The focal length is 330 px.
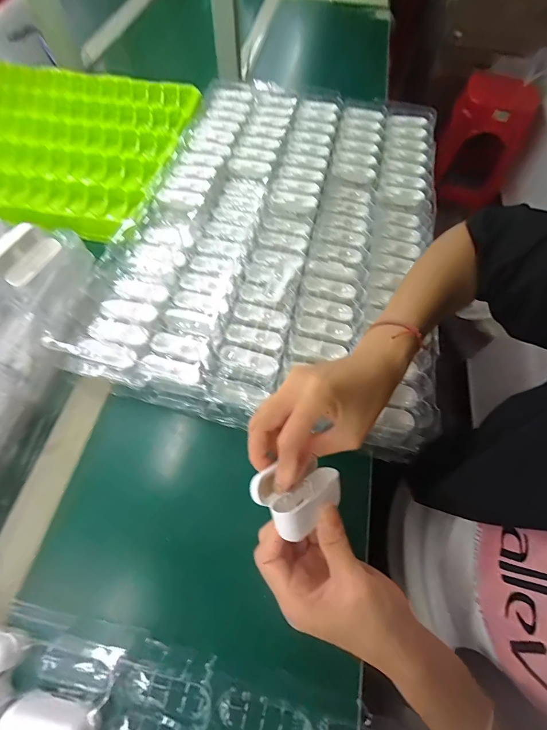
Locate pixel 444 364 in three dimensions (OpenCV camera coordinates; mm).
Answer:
(574, -1, 1114)

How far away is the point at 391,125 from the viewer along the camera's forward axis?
0.562 m

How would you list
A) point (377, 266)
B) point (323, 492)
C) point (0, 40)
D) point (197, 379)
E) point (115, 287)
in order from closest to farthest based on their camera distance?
point (323, 492), point (197, 379), point (115, 287), point (377, 266), point (0, 40)

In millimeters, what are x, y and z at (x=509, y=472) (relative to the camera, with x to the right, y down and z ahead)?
(158, 72, 222)

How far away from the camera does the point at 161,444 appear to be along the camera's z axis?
534 mm

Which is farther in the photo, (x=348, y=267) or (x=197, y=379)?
(x=348, y=267)

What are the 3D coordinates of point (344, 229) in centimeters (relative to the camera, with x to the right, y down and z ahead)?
(9.9, -18.9, 46.3)

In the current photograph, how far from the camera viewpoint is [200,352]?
0.358 m

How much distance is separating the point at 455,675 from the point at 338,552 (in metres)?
0.140

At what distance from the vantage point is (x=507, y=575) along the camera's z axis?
0.811 feet

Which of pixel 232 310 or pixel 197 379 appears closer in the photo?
pixel 197 379

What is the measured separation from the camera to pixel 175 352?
0.362 m

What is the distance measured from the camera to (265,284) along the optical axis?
1.349ft

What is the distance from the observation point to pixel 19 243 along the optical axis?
1.114 feet

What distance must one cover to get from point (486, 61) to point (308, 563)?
2.082 m

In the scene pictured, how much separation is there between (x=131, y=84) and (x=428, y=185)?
0.591 meters

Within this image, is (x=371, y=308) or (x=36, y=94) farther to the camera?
(x=36, y=94)

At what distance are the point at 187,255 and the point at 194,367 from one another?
0.164 metres

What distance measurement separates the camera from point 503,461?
0.224m

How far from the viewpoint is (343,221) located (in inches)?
18.48

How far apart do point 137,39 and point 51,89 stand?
0.478 metres

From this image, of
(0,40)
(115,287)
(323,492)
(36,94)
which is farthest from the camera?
(0,40)

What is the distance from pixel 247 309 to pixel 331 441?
8.05 inches
